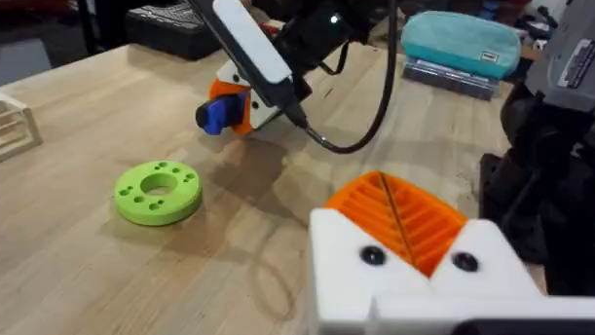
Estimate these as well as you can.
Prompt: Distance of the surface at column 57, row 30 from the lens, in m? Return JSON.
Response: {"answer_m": 2.934}

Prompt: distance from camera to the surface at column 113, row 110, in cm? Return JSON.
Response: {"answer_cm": 52.3}

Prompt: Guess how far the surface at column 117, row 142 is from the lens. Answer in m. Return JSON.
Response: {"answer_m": 0.462}

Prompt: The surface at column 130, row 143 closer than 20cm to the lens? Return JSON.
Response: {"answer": false}

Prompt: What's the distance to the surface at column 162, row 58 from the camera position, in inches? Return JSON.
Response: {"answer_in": 27.2}

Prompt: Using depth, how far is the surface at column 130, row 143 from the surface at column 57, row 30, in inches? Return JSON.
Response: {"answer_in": 127.3}

